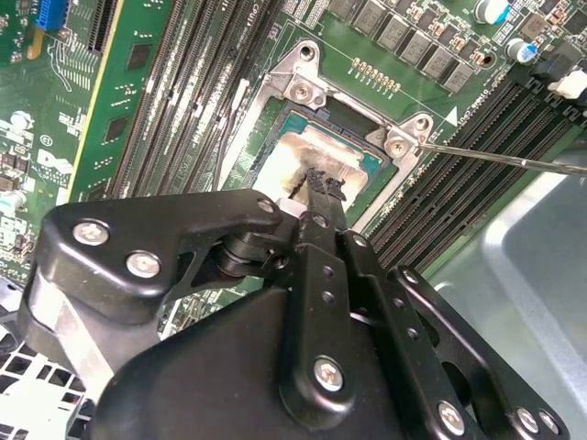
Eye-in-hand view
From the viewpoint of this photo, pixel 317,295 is 8 centimeters away.
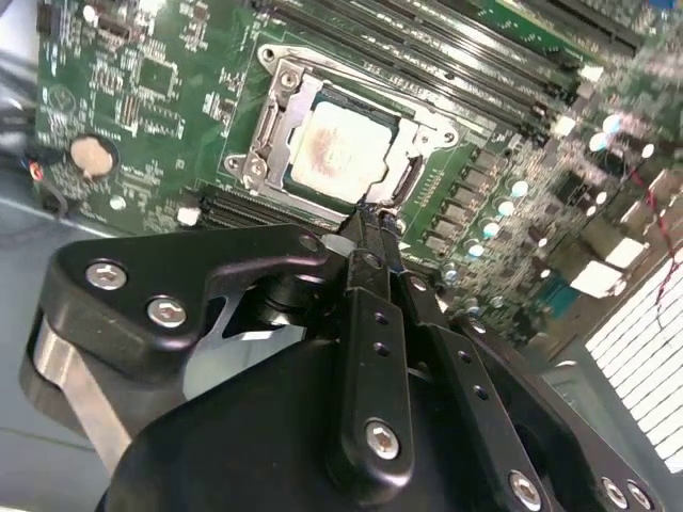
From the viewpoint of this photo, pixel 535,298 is 26 centimeters away.
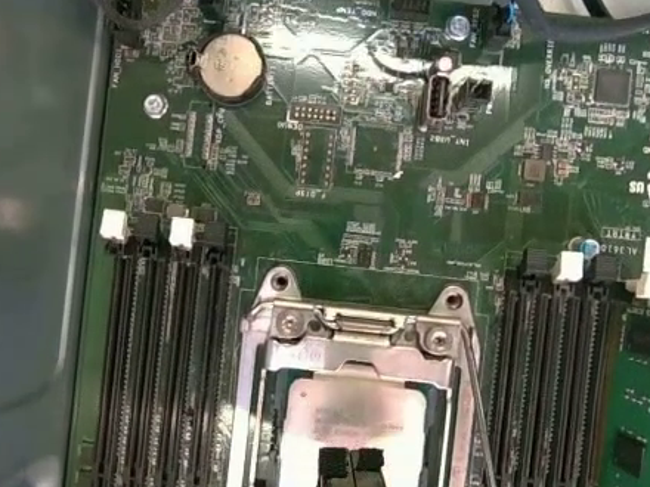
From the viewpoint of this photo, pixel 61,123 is 17 centimeters away.
